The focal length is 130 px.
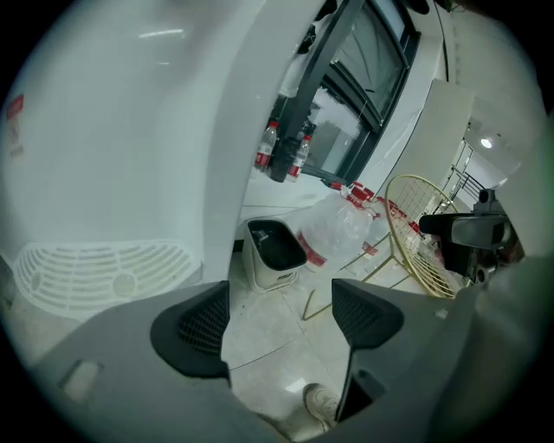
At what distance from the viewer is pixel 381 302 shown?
45mm

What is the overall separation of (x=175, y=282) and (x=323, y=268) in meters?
0.54

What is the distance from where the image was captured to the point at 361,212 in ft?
1.39

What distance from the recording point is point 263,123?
61mm

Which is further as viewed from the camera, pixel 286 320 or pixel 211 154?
pixel 286 320

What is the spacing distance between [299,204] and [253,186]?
26.2 cm

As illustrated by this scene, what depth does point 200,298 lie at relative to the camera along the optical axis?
0.06 meters

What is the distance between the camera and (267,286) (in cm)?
47.5

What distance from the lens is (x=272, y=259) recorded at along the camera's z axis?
0.53m

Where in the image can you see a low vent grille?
(96, 272)

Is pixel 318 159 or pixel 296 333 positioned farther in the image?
pixel 318 159

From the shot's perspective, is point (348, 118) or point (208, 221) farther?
point (348, 118)

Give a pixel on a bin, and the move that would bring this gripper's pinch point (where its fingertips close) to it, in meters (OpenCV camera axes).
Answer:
(273, 250), offset (-0.039, 0.077, 0.458)

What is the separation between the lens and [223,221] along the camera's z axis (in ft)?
0.29

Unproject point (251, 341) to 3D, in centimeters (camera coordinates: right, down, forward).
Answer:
(-10.4, 43.8, 37.1)

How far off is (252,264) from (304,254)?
20.4 cm

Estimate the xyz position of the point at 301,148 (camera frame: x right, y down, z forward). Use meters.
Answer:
(0.097, -0.330, 0.549)

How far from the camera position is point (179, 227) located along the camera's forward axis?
9.4 centimetres

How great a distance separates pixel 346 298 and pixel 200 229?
11.0 cm

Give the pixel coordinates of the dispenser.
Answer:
(112, 157)
